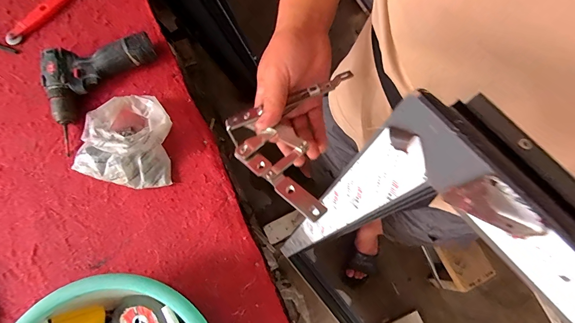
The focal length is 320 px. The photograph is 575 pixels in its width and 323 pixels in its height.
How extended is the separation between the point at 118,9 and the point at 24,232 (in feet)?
1.57

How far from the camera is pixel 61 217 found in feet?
1.87

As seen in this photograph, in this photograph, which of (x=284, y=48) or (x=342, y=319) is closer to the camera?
(x=284, y=48)

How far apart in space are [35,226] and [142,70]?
13.39 inches

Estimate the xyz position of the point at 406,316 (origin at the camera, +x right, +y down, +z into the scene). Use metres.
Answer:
(0.477, 0.626, 1.296)

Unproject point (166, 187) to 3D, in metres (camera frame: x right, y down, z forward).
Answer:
(-0.217, 0.047, 0.578)

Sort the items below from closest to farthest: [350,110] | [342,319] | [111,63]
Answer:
[350,110] < [111,63] < [342,319]

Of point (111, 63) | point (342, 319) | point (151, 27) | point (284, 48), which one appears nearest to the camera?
point (284, 48)

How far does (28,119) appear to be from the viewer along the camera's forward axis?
0.63 m

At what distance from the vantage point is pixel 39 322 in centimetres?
44.5

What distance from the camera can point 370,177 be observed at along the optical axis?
10.32 inches

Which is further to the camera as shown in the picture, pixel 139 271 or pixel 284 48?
pixel 139 271

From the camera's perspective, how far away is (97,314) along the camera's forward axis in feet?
1.60

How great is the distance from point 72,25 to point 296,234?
666 millimetres

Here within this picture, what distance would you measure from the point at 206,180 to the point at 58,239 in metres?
0.27

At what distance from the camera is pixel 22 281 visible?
21.48 inches

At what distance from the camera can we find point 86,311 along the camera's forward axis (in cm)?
47.8

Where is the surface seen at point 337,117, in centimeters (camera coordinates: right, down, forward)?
(8.8, -7.8, 57.5)

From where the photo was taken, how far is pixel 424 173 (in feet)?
0.66

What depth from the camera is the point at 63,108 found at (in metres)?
0.59

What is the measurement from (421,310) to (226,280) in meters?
1.09

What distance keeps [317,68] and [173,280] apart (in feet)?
1.35
